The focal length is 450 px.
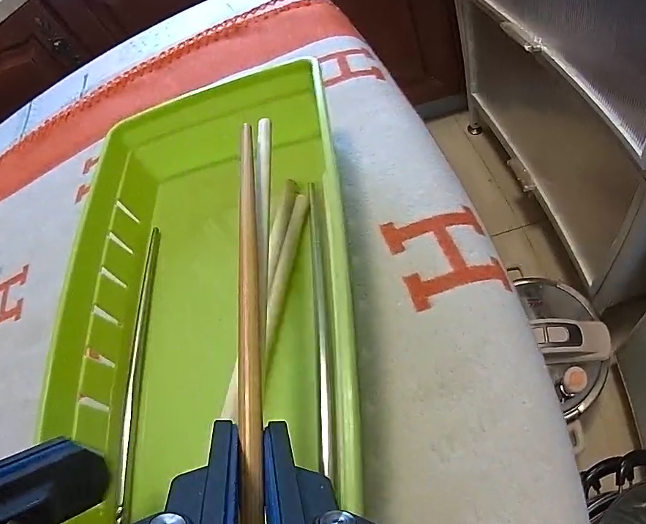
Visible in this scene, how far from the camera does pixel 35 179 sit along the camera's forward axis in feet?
1.038

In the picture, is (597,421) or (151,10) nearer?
(597,421)

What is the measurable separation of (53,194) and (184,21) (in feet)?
0.761

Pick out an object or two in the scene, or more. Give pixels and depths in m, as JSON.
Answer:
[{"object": "brown chopstick", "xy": [250, 294], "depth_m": 0.130}, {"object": "green tray", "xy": [73, 331], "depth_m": 0.162}]

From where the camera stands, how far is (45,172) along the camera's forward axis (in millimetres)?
315

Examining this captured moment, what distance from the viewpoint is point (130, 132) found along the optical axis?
224 millimetres

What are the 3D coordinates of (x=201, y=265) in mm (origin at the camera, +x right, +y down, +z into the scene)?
(-58, 1, 210)

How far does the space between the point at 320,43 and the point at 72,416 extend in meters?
0.276

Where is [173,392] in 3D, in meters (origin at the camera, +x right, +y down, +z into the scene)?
(-0.064, 0.056, 0.178)

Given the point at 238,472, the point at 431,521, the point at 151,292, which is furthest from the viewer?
the point at 151,292

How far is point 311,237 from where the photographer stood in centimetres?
20.0

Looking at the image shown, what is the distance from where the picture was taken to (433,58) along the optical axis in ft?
3.160

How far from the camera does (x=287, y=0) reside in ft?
1.152

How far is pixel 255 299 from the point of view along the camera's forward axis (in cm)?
13.0

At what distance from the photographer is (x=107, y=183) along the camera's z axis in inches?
8.13

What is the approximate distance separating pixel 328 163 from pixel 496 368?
9.5 centimetres

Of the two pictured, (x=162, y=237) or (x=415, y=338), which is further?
(x=162, y=237)

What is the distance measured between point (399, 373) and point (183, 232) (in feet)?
0.436
